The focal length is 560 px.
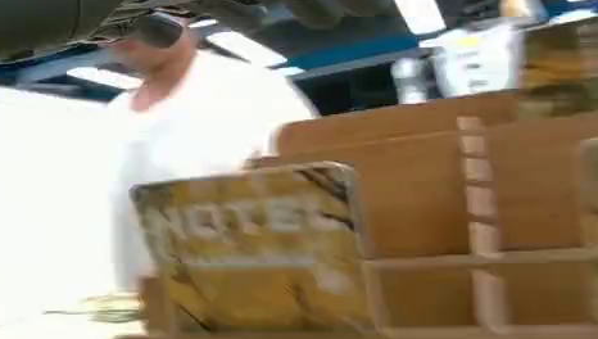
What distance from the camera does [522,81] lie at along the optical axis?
0.24m

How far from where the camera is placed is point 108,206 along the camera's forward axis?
2.188 feet

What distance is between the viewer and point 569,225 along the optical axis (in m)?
0.24

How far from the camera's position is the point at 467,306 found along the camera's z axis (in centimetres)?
15.0

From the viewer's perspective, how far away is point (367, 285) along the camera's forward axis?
0.13m

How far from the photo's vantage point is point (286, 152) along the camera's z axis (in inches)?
10.86

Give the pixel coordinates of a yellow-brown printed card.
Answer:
[252, 245]

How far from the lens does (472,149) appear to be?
0.23 meters

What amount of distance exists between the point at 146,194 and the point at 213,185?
18mm

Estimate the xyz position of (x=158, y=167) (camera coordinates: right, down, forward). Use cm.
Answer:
(-22.1, -0.3, 85.7)

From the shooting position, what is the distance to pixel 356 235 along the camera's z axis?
12.5 centimetres

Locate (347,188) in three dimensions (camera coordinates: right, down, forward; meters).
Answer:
(0.010, 0.004, 0.122)

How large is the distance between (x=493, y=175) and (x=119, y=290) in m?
0.54

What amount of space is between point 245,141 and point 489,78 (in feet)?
4.24
